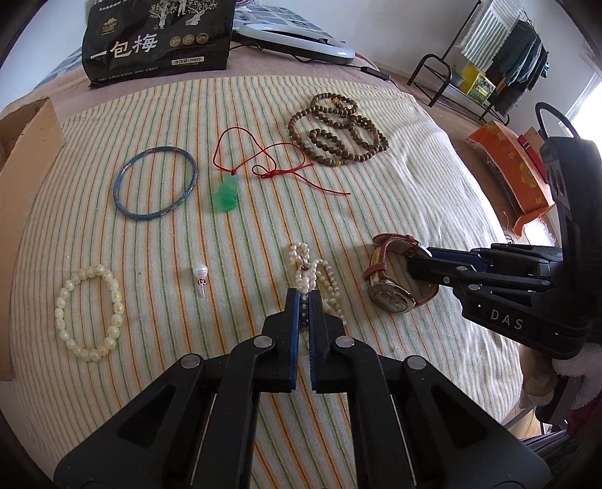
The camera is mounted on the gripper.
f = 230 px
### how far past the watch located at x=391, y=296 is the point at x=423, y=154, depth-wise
About 12.1 centimeters.

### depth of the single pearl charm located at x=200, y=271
About 12.4 centimeters.

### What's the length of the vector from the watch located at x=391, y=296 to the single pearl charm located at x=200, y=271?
About 12.1 centimeters.

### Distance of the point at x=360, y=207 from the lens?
About 18.6 centimeters.

